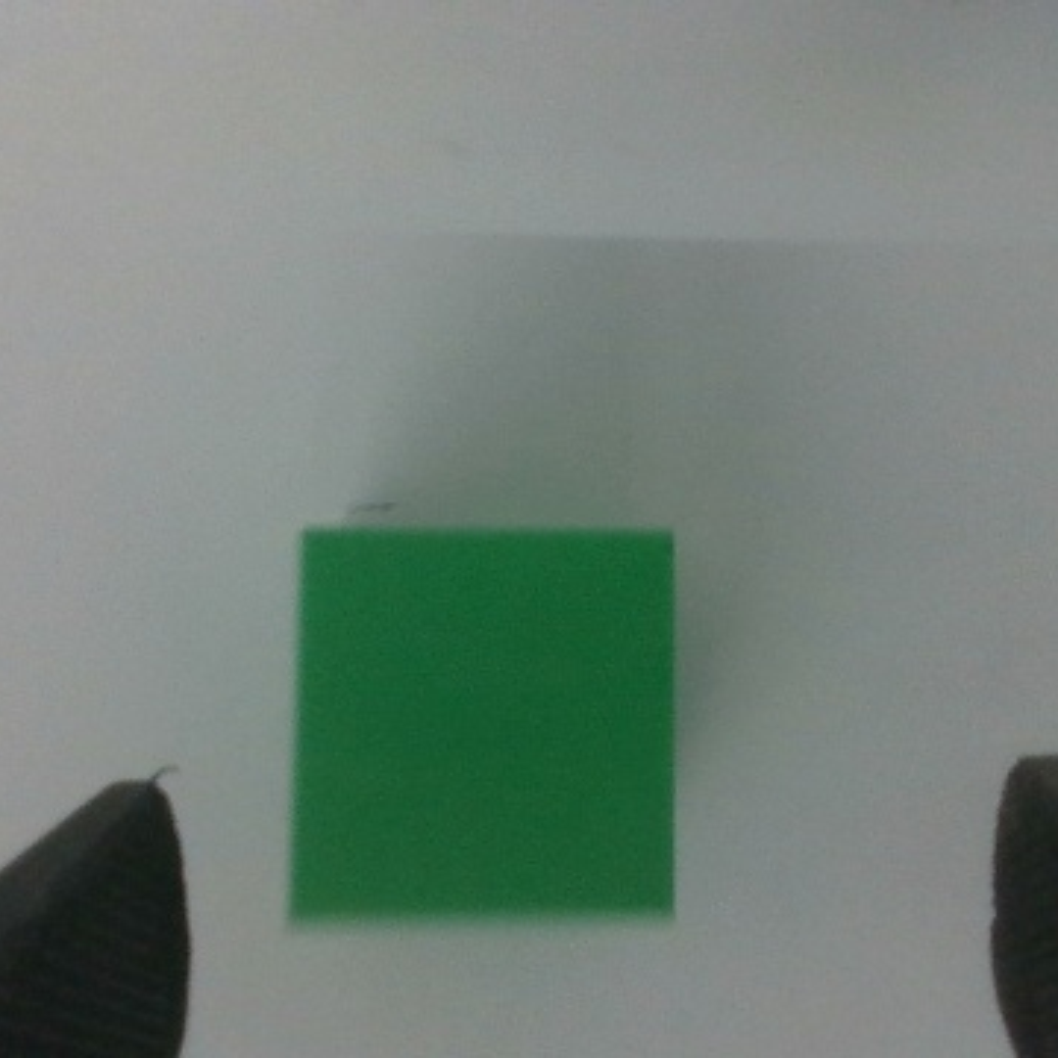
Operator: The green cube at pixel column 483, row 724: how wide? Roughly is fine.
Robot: roughly 5 cm
